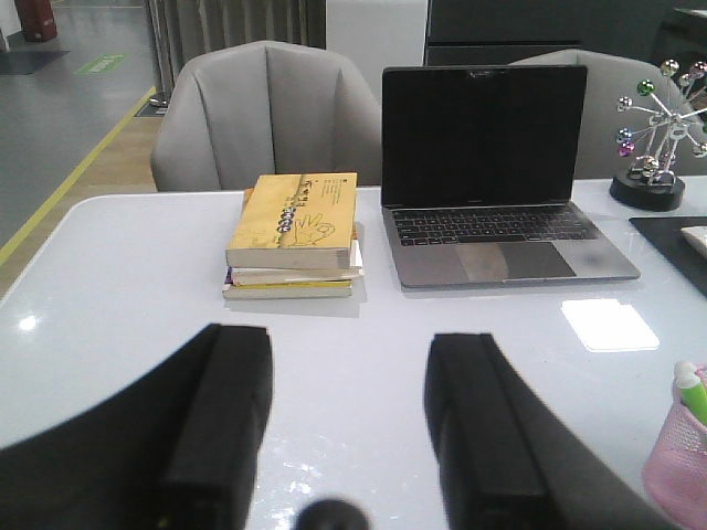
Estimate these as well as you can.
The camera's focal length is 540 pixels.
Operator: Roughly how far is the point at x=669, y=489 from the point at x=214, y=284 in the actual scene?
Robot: 50.5 cm
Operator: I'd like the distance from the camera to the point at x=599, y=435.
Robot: 48.1 cm
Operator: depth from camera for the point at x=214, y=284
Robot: 67.2 cm
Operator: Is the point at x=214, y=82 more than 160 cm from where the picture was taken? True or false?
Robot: false
